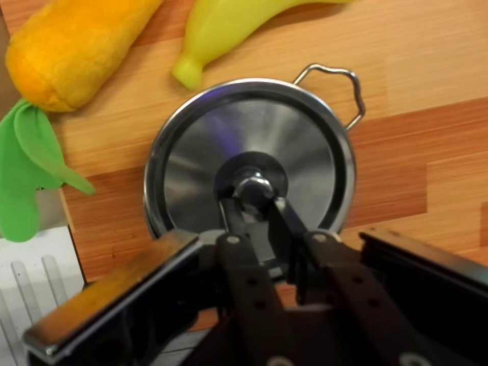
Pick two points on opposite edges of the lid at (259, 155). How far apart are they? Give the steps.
True size ≈ 9.5 cm
Endpoints: (148, 159), (352, 153)
Size in the image = √((352 − 148)² + (159 − 153)²) = 204 px
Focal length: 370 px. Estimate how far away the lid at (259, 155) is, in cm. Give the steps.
Depth = focal length × true size ÷ size in the image = 370 × 9.5 ÷ 204 = 17.2 cm
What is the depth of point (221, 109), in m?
0.168
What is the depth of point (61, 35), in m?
0.152
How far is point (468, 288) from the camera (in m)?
0.095
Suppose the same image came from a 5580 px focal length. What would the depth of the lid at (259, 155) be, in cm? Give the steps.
Depth = focal length × true size ÷ size in the image = 5580 × 9.5 ÷ 204 = 259.9 cm
